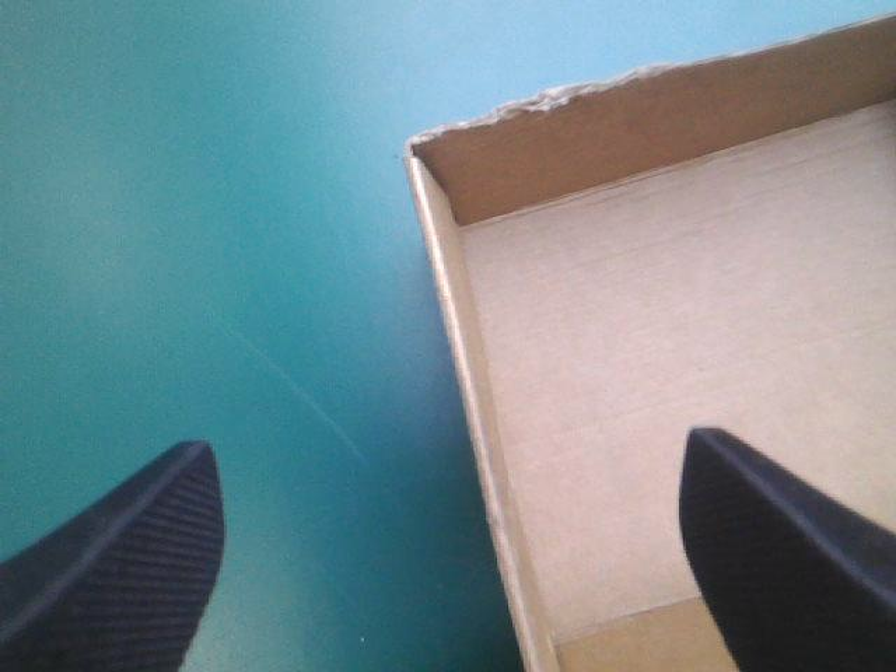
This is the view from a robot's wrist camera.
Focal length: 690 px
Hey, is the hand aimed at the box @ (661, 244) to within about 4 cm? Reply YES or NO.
NO
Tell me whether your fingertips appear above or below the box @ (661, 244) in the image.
below
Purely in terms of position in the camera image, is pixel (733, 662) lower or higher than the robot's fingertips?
lower
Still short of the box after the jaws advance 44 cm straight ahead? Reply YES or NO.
NO
